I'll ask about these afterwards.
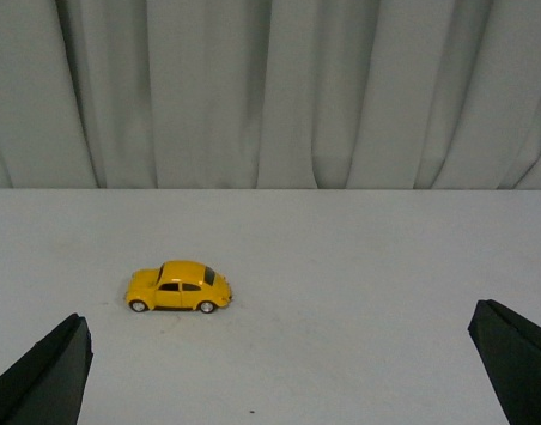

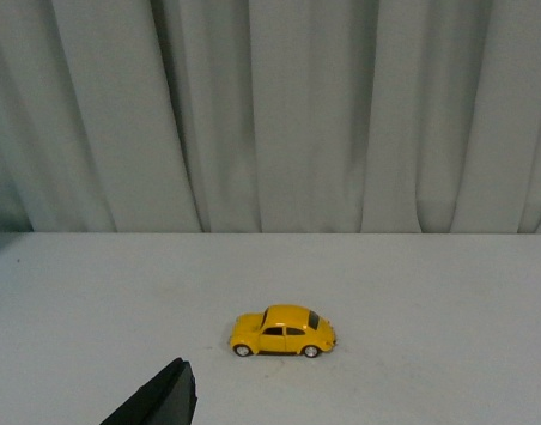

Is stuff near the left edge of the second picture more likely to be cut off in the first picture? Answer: Yes.
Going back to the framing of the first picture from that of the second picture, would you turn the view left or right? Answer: Right.
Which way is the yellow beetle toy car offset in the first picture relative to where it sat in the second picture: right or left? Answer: Left.
